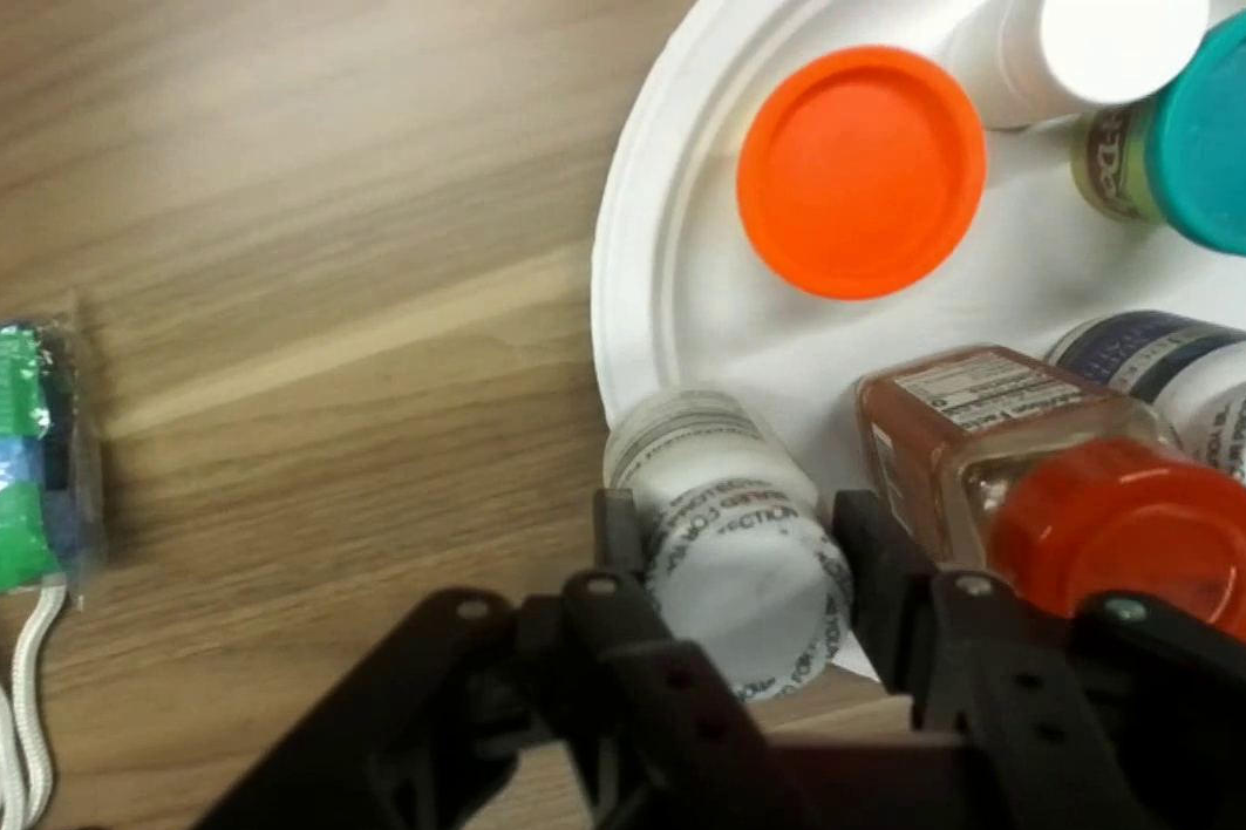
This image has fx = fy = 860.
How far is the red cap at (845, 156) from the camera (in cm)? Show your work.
Real span ≈ 5.0 cm
Edges: (777, 88), (946, 257)
Apparent span = √((946 − 777)² + (257 − 88)²) = 239 px
Distance = focal length × real span / apparent span = 860 × 5.0 / 239 = 18.0 cm
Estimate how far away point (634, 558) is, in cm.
13.7
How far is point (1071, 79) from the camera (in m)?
0.173
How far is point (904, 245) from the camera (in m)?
0.184
